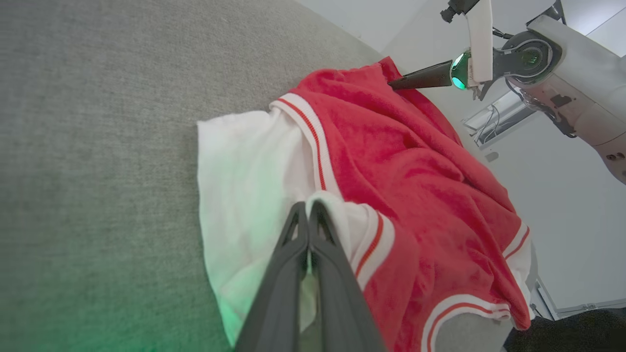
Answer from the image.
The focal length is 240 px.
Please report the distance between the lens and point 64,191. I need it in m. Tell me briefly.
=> It's 0.077 metres away.
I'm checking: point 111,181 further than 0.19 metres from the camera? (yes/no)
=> No
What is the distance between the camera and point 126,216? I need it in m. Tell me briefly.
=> 0.085 metres from the camera.
